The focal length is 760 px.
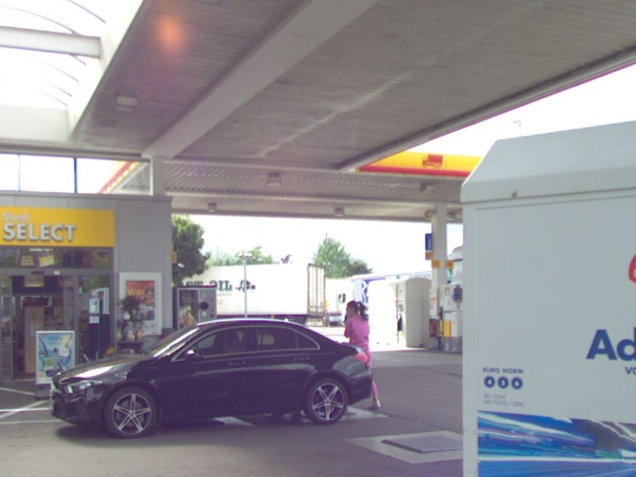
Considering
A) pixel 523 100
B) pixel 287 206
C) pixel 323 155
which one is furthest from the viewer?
pixel 287 206

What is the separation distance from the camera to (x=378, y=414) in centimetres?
1157

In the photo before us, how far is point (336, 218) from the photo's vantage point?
99.8 ft

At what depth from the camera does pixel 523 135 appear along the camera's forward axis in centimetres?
369

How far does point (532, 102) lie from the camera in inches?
140

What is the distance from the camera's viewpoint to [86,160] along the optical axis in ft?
55.8

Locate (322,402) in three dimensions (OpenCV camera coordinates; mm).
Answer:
(58, 2203, 10408)

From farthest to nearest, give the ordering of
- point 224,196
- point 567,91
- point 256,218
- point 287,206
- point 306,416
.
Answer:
point 256,218 → point 287,206 → point 224,196 → point 306,416 → point 567,91

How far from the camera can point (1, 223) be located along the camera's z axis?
1569 cm

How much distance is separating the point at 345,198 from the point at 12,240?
38.4 ft

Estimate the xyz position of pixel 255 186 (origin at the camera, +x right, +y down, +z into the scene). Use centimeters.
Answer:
(-184, -146, 2227)

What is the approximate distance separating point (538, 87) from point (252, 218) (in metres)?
25.5

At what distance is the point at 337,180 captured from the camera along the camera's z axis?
21839mm

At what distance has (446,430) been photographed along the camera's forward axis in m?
9.82

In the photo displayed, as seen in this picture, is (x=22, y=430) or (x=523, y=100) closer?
(x=523, y=100)

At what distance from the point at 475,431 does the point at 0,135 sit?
11.2 metres

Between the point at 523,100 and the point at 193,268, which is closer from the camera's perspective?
the point at 523,100

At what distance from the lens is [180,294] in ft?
56.5

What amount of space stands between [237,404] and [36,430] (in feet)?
9.20

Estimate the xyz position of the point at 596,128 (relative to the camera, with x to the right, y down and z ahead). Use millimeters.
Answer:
(1229, -466, 3512)

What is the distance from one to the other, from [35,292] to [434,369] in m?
11.6

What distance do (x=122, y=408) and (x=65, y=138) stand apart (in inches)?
329
